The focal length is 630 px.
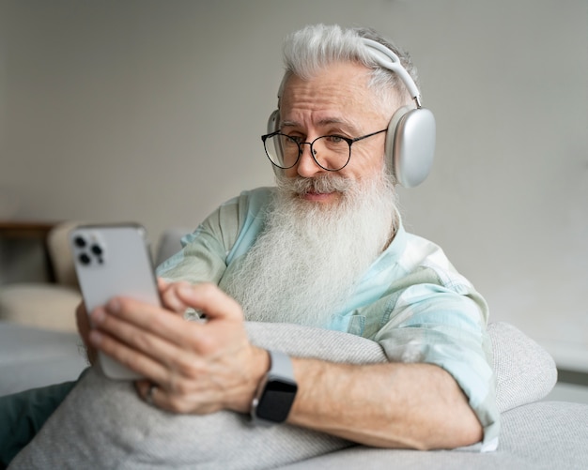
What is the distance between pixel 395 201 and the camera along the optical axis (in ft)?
5.15

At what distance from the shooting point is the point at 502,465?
96cm

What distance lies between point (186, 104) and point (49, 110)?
1.23 meters

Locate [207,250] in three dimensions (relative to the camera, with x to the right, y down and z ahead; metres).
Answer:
(-0.21, 0.04, 1.50)

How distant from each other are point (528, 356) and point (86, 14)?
3.75 metres

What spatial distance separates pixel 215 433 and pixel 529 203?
205 cm

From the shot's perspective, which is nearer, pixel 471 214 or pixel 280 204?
pixel 280 204

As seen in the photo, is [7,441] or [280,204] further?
[280,204]

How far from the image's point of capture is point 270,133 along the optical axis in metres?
1.56

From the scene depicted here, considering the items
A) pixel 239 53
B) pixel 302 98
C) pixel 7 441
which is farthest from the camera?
pixel 239 53

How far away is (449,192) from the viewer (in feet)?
8.91

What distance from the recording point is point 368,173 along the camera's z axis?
148cm

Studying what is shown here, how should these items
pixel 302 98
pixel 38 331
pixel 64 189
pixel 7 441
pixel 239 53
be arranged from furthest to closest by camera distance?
pixel 64 189 → pixel 239 53 → pixel 38 331 → pixel 302 98 → pixel 7 441

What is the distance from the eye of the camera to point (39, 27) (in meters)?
4.38

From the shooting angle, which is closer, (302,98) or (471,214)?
(302,98)

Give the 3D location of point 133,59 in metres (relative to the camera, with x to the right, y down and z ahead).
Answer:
(-1.00, -1.10, 3.95)

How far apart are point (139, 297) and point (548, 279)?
213 cm

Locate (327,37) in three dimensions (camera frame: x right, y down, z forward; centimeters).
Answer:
(8, -45, 143)

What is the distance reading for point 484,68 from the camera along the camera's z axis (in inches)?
104

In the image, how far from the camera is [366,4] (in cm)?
294

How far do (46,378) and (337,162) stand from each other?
96 centimetres

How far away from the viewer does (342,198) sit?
147 cm

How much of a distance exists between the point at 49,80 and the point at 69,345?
275cm
